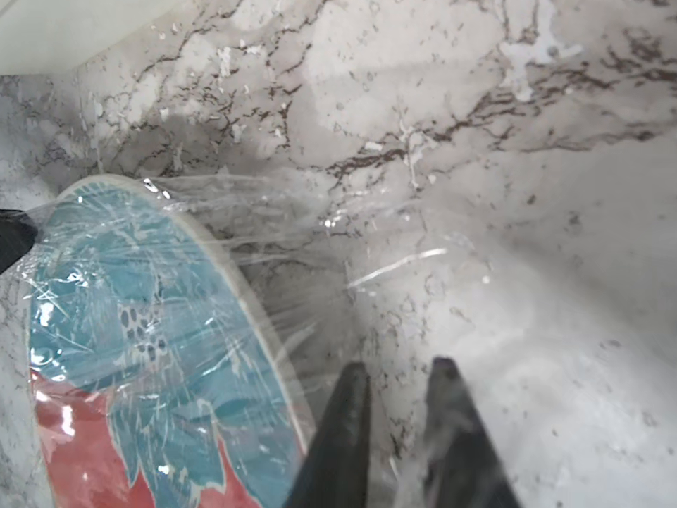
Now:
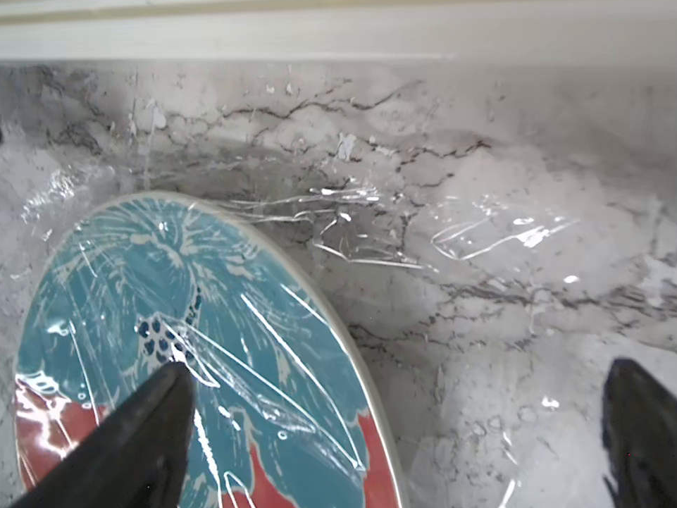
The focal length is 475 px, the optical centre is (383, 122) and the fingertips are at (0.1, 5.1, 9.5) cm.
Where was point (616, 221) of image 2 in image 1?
[463, 18]
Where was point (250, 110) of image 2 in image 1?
[152, 64]
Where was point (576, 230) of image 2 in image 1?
[429, 48]
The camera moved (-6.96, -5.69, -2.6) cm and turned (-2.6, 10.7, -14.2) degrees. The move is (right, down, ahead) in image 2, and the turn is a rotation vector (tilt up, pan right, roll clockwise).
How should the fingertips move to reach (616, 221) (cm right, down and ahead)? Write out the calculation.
Match in image 1: (463, 18)
Lens distortion: small
With the camera's turn undone = (463, 18) rotated by (2.6, -10.7, 14.2) degrees = (400, 9)
Shift in x = 400 - 616 = -216 px
Pixels from centre = 400 - 383 = 17 px
Depth = (focal length * move right - pixels from centre * move ahead) / shift = (475 * (-6.96) - 17 * (-2.6)) / (-216) = (-3306 - (-44.2)) / (-216) = -3261.8 / (-216) = 15.1 cm
Right of the camera: about 7.4 cm
Down from the camera: about 2.9 cm
From the fingertips = (right, down, depth) - fingertips = (7.4, 2.9, 15.1) - (0.1, 5.1, 9.5) = (7.3, -2.2, 5.6) cm
Between the fingers? no
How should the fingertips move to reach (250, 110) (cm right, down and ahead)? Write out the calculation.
Match in image 1: (152, 64)
Lens distortion: small
With the camera's turn undone = (152, 64) rotated by (2.6, -10.7, 14.2) degrees = (56, -40)
Shift in x = 56 - 250 = -194 px
Pixels from centre = 56 - 383 = -327 px
Depth = (focal length * move right - pixels from centre * move ahead) / shift = (475 * (-6.96) - (-327) * (-2.6)) / (-194) = (-3306 - 850.2) / (-194) = -4156.2 / (-194) = 21.4 cm
Right of the camera = (x - centre x) * depth / focal length = (250 - 383) * 21.4 / 475 = -6.0 cm
Down from the camera = (y - centre y) * depth / focal length = (110 - 122) * 21.4 / 475 = -0.5 cm
From the fingertips = (right, down, depth) - fingertips = (-6.0, -0.5, 21.4) - (0.1, 5.1, 9.5) = (-6.1, -5.6, 11.9) cm
Between the fingers? no
